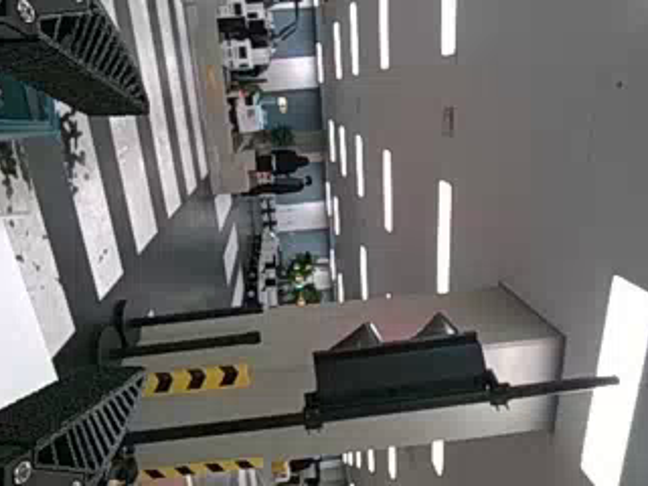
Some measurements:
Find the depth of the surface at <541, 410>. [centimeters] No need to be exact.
276 cm.
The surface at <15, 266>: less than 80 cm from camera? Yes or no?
Yes.
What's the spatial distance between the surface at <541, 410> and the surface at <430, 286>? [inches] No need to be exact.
96 in.
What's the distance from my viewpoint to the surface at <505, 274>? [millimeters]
3305 mm.
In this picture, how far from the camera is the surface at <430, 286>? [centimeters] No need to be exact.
512 cm.
